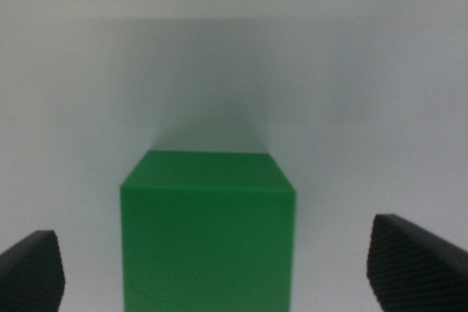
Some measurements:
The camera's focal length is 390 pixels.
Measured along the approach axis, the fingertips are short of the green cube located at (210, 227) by 0.9 centimetres.
